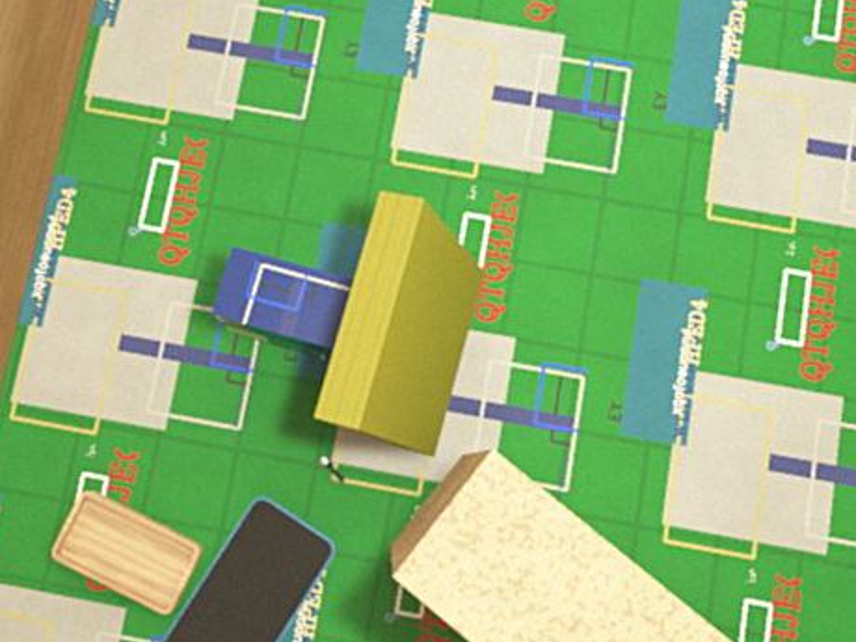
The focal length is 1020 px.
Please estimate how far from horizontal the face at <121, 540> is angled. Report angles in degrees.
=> 0
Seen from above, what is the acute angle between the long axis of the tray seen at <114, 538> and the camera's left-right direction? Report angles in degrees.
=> 25
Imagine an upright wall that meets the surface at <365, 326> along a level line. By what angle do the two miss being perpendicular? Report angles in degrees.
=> 19
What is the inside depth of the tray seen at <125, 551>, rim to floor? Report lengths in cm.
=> 1.1
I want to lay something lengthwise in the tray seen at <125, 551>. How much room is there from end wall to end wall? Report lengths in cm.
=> 8.7
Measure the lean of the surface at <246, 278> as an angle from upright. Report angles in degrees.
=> 90
